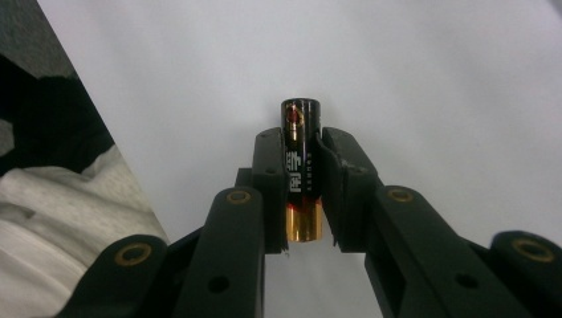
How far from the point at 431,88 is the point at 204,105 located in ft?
0.301

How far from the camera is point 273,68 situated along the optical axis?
0.388 ft

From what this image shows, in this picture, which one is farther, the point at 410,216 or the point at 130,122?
the point at 130,122

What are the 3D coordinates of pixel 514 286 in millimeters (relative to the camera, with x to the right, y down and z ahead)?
(46, 25, 55)

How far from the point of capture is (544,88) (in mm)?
110

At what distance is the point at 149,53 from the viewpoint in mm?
122

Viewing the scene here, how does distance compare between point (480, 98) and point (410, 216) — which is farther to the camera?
point (480, 98)

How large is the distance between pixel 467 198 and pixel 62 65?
93.6 cm

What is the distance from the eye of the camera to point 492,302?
4.6 centimetres

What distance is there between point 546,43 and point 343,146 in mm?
95

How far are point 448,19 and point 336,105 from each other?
0.187ft

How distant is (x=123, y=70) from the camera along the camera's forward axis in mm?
123

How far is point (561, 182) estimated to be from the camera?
10.8cm

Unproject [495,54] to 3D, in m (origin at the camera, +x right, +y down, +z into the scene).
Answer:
(0.085, -0.041, 0.112)

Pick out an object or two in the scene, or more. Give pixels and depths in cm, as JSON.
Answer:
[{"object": "battery", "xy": [302, 172], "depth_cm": 9.7}]

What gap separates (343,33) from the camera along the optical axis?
11.7cm

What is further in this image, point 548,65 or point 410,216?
point 548,65

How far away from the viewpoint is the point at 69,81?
0.296 m
